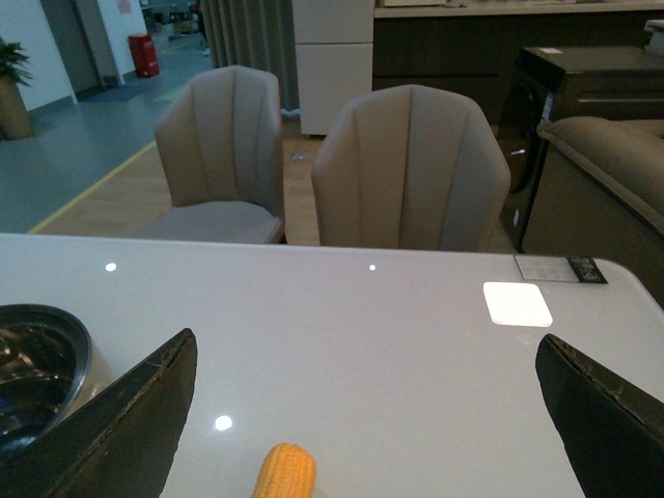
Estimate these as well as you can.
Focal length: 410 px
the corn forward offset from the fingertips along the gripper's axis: 14.6 centimeters
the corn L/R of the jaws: left
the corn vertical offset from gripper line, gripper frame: 29.4 centimeters down
